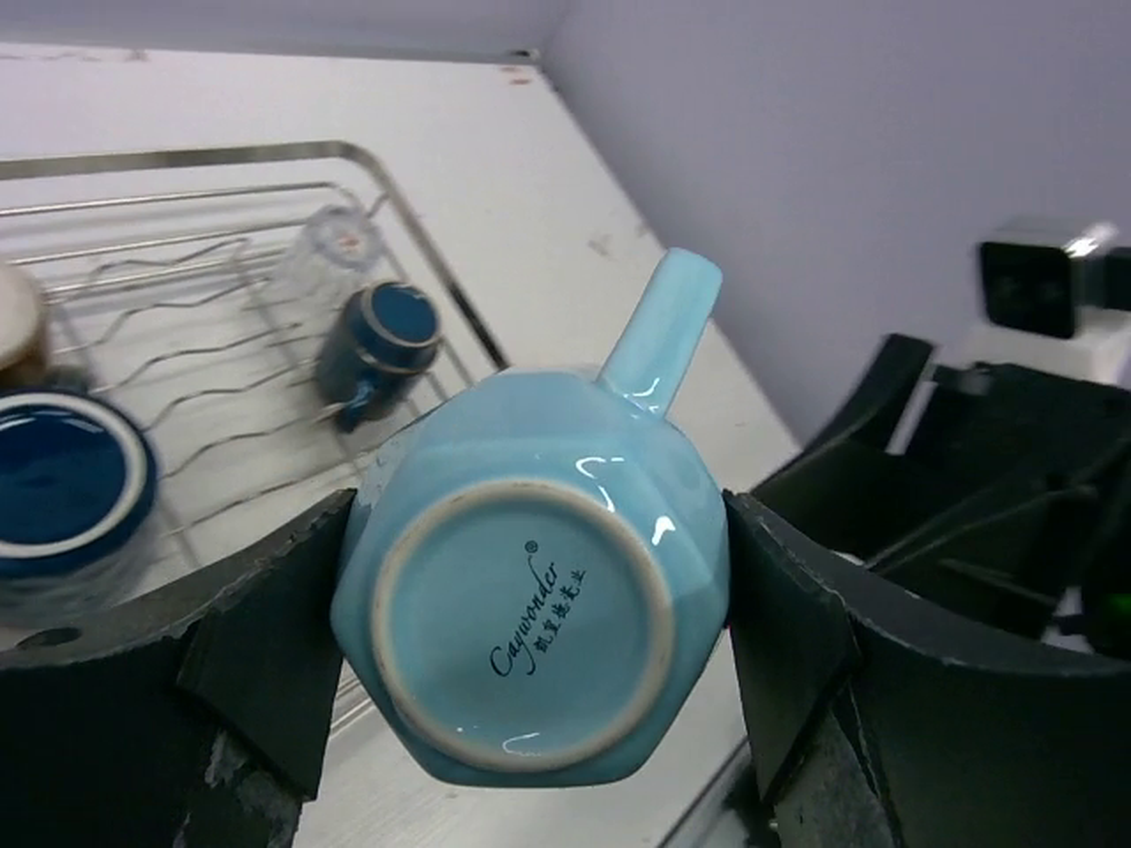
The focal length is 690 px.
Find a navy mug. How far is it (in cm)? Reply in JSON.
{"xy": [382, 340], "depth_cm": 39.8}
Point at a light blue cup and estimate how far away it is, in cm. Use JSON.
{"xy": [527, 613], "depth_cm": 10.9}
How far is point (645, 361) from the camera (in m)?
0.137
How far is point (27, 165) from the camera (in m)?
0.332
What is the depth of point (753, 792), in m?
0.519
